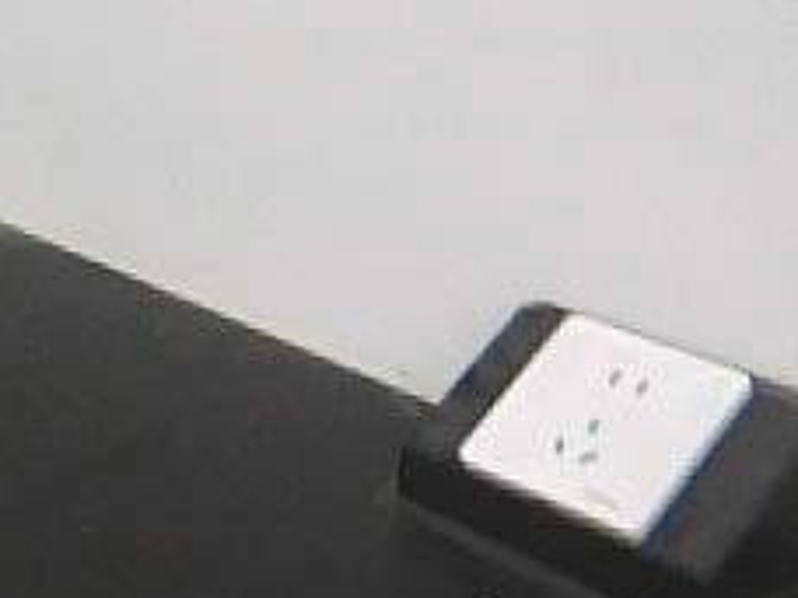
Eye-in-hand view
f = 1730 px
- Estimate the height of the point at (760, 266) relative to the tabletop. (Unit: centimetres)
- ~10.8 centimetres
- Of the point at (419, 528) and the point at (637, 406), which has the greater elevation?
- The point at (637, 406)
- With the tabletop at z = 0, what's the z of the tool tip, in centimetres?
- ~25.0 centimetres
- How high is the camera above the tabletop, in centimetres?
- ~32.4 centimetres
